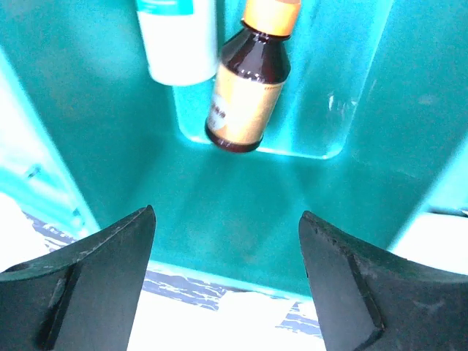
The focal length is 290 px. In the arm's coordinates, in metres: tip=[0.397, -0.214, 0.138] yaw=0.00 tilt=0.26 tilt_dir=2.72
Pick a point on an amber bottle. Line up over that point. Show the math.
Amber bottle: pixel (254, 69)
Where the gripper would land: (249, 140)
Offset right in the image ~ 0.000 m
Offset up in the image ~ 0.049 m
Image right, in the arm's axes = (cos(yaw), sin(yaw)) = (cos(0.00), sin(0.00)) = (1.000, 0.000)
Image up, in the arm's axes = (-sin(yaw), cos(yaw)) = (0.000, 1.000)
Move = offset right * image right + offset up * image up = 0.000 * (1.000, 0.000) + 0.049 * (0.000, 1.000) = (0.000, 0.049) m
New position = tip + move = (0.397, -0.214) + (0.000, 0.049) = (0.397, -0.165) m
Length of the move = sqrt(0.000**2 + 0.049**2) = 0.049 m
Lined up already (within 0.02 m)? 0.049 >= 0.02, so no
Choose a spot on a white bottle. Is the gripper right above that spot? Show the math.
White bottle: pixel (178, 27)
Where the gripper would land: (249, 140)
Offset right in the image ~ -0.042 m
Offset up in the image ~ 0.069 m
Image right, in the arm's axes = (cos(yaw), sin(yaw)) = (cos(0.00), sin(0.00)) = (1.000, 0.000)
Image up, in the arm's axes = (-sin(yaw), cos(yaw)) = (0.000, 1.000)
Move = offset right * image right + offset up * image up = -0.042 * (1.000, 0.000) + 0.069 * (0.000, 1.000) = (-0.042, 0.069) m
New position = tip + move = (0.397, -0.214) + (-0.042, 0.069) = (0.355, -0.145) m
Length of the move = sqrt((-0.042)**2 + 0.069**2) = 0.081 m
Lined up (within 0.02 m)? 0.081 >= 0.02, so no
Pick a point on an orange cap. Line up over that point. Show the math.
Orange cap: pixel (273, 17)
Where the gripper would land: (249, 140)
Offset right in the image ~ 0.008 m
Offset up in the image ~ 0.075 m
Image right, in the arm's axes = (cos(yaw), sin(yaw)) = (cos(0.00), sin(0.00)) = (1.000, 0.000)
Image up, in the arm's axes = (-sin(yaw), cos(yaw)) = (0.000, 1.000)
Move = offset right * image right + offset up * image up = 0.008 * (1.000, 0.000) + 0.075 * (0.000, 1.000) = (0.008, 0.075) m
New position = tip + move = (0.397, -0.214) + (0.008, 0.075) = (0.405, -0.139) m
Length of the move = sqrt(0.008**2 + 0.075**2) = 0.075 m
Lined up already (within 0.02 m)? 0.075 >= 0.02, so no
